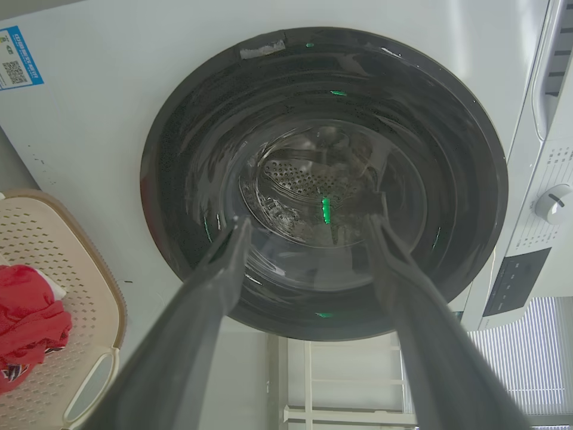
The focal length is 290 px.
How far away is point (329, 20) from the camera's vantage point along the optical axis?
302mm

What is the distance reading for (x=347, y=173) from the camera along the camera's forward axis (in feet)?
1.483

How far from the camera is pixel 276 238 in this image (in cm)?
54.1

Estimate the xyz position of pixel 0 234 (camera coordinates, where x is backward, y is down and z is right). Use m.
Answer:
(-0.429, 0.027, -0.400)

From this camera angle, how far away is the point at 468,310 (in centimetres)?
53.9

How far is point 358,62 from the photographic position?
296 mm

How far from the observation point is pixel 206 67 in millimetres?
328

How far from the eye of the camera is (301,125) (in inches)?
14.62

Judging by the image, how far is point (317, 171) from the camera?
0.464 m

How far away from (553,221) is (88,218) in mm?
757

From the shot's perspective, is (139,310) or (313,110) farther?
(139,310)

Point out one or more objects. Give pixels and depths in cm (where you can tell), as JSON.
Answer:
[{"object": "basket", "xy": [81, 281], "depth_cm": 47.9}, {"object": "round glass door", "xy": [325, 178]}]

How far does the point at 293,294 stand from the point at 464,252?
28.4 cm

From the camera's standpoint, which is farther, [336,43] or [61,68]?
[61,68]

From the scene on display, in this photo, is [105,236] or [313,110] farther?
[105,236]

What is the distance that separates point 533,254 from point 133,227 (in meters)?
0.687

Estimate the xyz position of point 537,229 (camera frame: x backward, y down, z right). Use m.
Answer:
(-0.436, 0.024, 0.409)

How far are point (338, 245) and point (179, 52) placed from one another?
1.241ft
